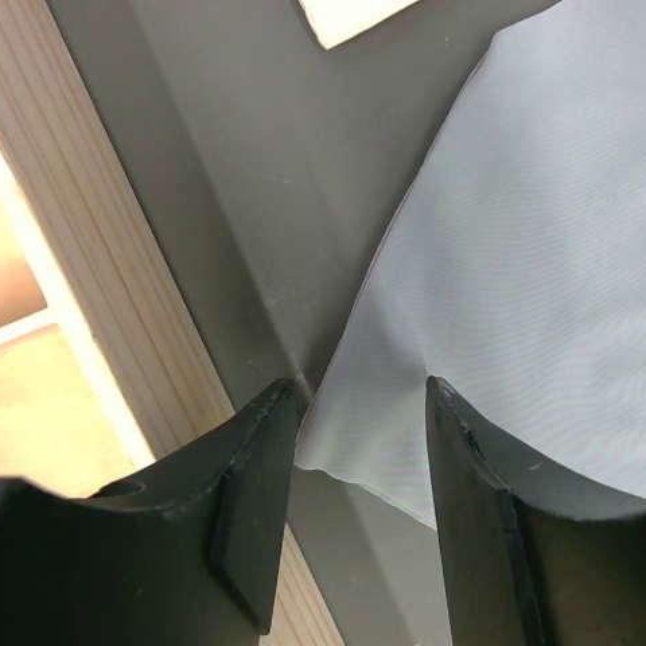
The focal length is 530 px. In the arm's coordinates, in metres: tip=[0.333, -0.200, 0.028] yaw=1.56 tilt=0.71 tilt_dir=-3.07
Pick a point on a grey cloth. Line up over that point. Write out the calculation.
Grey cloth: at (578, 263)
Spot straight below the gripper: (362, 379)
Offset right in the image ≈ 0.063 m
Offset up in the image ≈ 0.036 m
Image right, in the arm's axes = (cos(yaw), sin(yaw)) = (cos(1.56), sin(1.56)) = (0.011, 1.000)
Image up, in the arm's axes = (-sin(yaw), cos(yaw)) = (-1.000, 0.011)
Move = offset right * image right + offset up * image up = 0.063 * (0.011, 1.000) + 0.036 * (-1.000, 0.011) = (-0.035, 0.063) m
New position = tip + move = (0.333, -0.200) + (-0.035, 0.063) = (0.298, -0.137) m
Length of the move = sqrt((-0.035)^2 + 0.063^2) = 0.072 m
Lined up before moving (within 0.02 m)? 0.072 >= 0.02, so no
